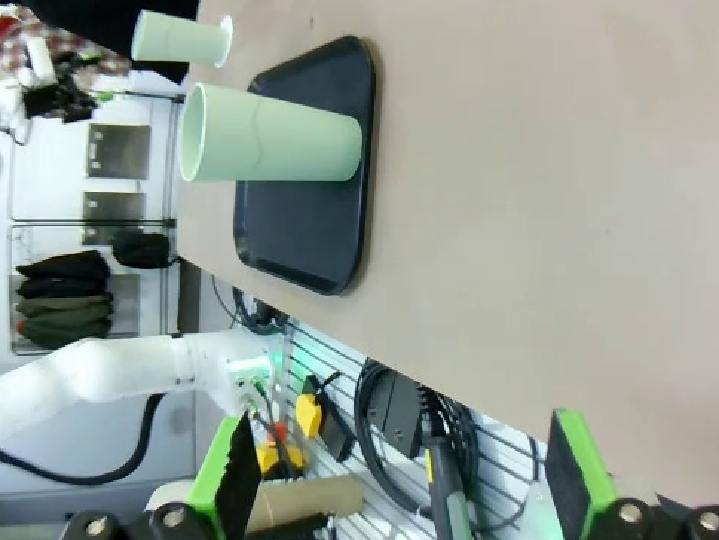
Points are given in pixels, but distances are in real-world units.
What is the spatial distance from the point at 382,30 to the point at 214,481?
1.522ft

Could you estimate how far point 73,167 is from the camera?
3.714 m

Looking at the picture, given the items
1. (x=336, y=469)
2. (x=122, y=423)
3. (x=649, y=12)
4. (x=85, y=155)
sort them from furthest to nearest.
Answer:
(x=122, y=423), (x=85, y=155), (x=336, y=469), (x=649, y=12)

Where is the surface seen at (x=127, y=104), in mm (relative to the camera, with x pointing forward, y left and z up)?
(3858, 1849, 1300)

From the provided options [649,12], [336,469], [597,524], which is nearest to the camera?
[597,524]

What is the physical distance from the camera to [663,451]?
0.257m

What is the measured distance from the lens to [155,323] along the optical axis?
4.343m

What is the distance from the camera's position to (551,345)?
12.89 inches

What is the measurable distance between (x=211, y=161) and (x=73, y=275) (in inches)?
150.17

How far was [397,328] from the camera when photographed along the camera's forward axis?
1.527 ft

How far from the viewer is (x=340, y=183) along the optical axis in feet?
1.774

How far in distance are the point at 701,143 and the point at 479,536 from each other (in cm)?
50.8

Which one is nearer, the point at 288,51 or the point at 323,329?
the point at 323,329

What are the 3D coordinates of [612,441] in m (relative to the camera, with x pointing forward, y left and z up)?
(0.285, -0.150, -0.102)

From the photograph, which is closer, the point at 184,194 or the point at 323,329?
the point at 323,329

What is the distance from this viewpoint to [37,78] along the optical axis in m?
0.699

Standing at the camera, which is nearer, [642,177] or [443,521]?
[642,177]

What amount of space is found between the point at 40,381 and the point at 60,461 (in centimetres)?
398.6

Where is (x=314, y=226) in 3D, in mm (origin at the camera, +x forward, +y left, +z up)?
(587, 50, 47)

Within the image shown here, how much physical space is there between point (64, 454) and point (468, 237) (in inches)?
184.04

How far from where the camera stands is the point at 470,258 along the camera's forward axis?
0.390 meters

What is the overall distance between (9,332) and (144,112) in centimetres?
207.5

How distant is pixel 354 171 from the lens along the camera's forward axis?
0.516 m
